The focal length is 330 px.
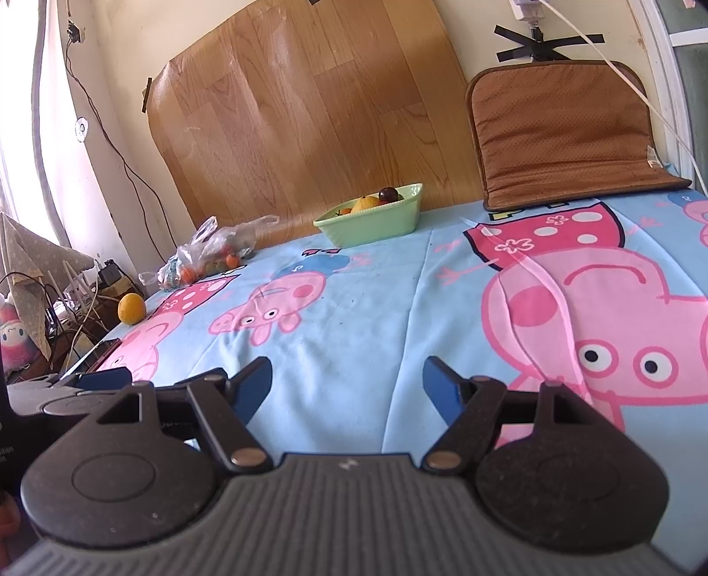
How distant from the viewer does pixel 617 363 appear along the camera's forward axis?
0.14 metres

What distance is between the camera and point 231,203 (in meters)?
0.75

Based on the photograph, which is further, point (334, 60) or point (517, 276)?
point (334, 60)

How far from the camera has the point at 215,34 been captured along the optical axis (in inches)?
20.69

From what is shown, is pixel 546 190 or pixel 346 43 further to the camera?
pixel 346 43

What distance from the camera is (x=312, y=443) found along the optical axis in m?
0.18

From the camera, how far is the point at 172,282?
25.63 inches

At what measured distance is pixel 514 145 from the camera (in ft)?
1.55

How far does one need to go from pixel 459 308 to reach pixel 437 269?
0.08 m

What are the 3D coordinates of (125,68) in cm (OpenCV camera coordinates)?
(-62.3, -61.3, 63.3)

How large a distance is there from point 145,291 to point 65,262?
0.27 m

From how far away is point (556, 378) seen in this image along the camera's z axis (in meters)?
0.15

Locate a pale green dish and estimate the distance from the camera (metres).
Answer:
[369,219], 0.458 metres

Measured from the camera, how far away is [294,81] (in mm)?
543

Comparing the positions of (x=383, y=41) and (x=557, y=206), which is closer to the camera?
(x=557, y=206)

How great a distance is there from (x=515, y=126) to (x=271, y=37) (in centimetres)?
48.8

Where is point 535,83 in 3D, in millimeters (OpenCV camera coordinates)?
(317, -333, 404)

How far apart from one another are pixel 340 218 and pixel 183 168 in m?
0.53
